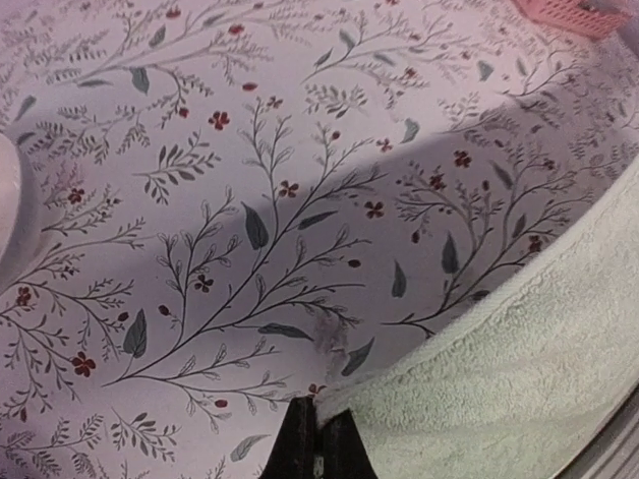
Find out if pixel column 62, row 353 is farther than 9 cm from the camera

yes

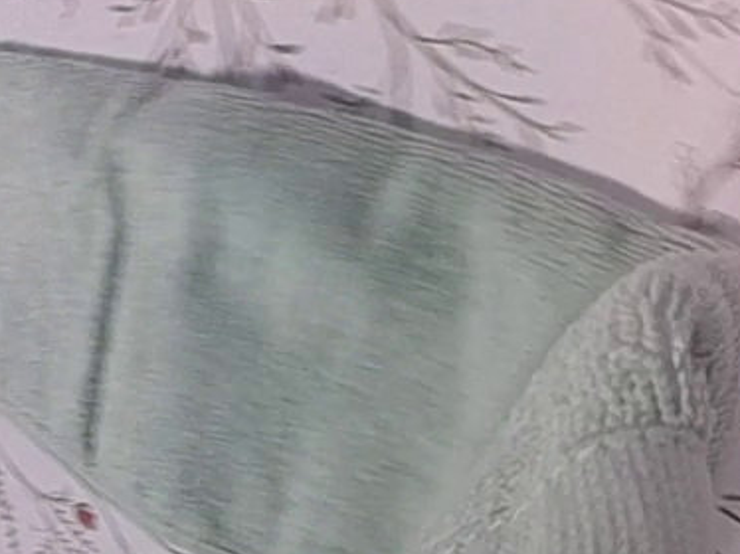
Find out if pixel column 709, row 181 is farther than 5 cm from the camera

yes

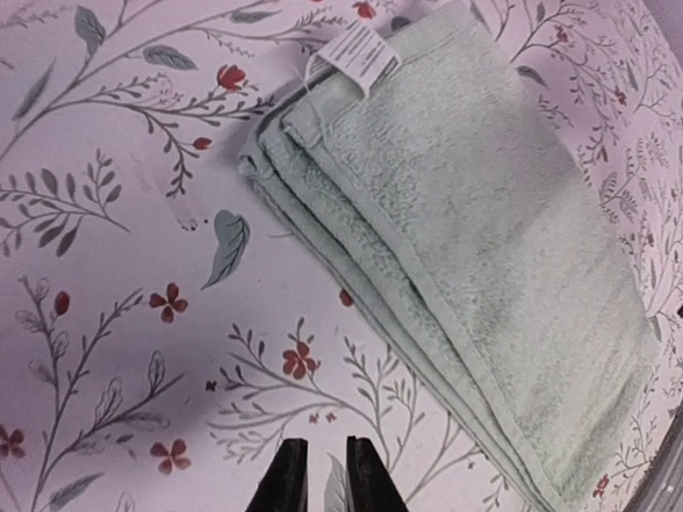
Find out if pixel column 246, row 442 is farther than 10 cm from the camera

yes

